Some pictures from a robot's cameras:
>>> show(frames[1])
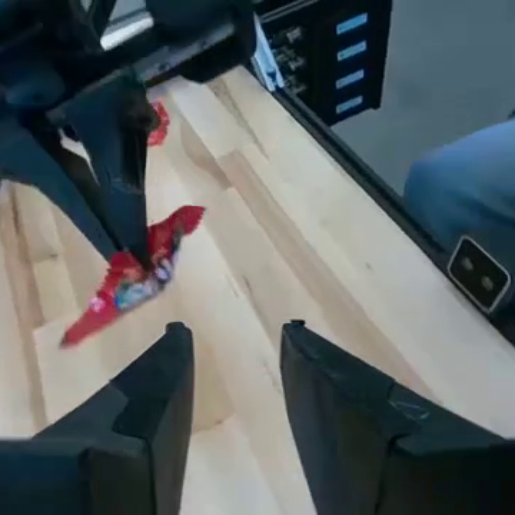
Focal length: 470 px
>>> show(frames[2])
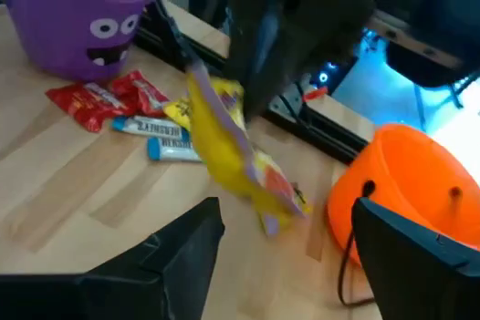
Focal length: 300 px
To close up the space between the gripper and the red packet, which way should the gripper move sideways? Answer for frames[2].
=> left
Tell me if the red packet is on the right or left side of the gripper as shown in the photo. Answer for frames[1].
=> left
